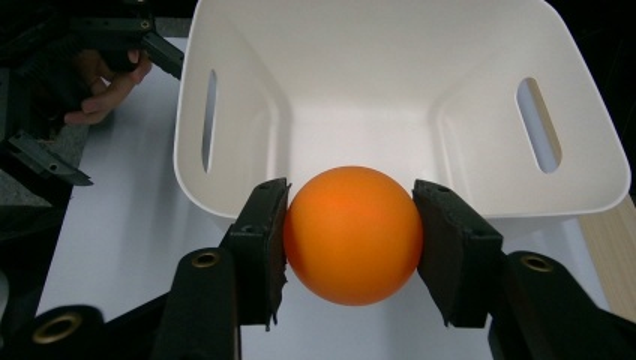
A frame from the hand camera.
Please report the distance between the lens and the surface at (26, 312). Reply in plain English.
Looking through the camera, the surface at (26, 312) is about 37.7cm away.
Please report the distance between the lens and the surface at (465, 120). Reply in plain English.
Looking through the camera, the surface at (465, 120) is about 33.7cm away.
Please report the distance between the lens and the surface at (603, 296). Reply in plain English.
Looking through the camera, the surface at (603, 296) is about 31.2cm away.
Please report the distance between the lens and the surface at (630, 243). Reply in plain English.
Looking through the camera, the surface at (630, 243) is about 35.5cm away.
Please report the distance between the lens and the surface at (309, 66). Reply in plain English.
Looking through the camera, the surface at (309, 66) is about 31.1cm away.
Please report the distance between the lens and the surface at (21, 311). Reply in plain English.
Looking through the camera, the surface at (21, 311) is about 37.8cm away.
